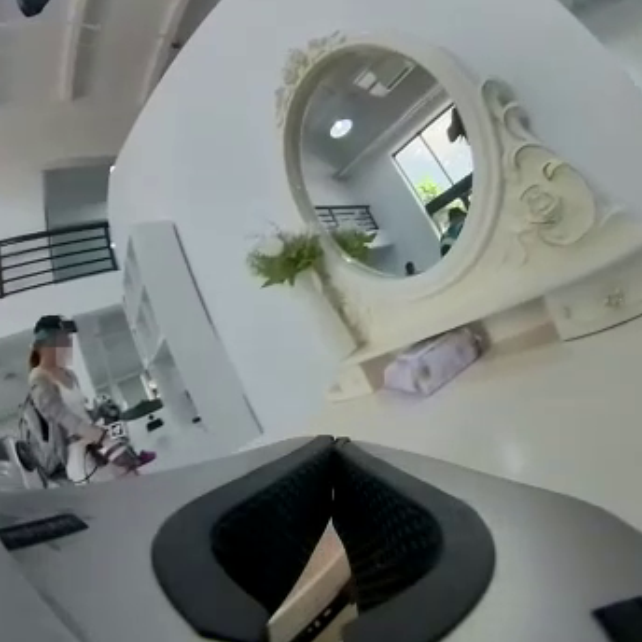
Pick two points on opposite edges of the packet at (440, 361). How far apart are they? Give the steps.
Physical span ≈ 17.2 cm
Edges: (387, 387), (477, 345)
Span in pixels = √((477 − 387)² + (387 − 345)²) = 99 px
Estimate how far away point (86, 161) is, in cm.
325.0
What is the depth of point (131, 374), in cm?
300.7
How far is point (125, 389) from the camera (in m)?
2.896
